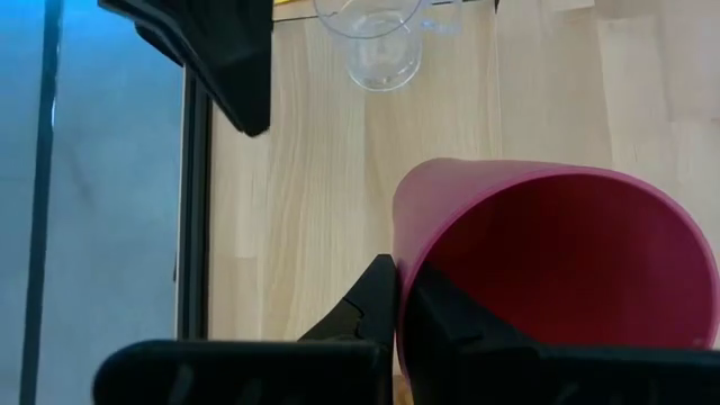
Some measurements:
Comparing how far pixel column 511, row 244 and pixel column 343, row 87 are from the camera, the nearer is pixel column 511, row 244.
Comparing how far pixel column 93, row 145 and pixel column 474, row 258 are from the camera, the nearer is pixel column 474, row 258.
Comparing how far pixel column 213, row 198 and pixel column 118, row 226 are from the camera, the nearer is pixel column 213, row 198.
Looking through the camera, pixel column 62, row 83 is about 139.7 centimetres away.
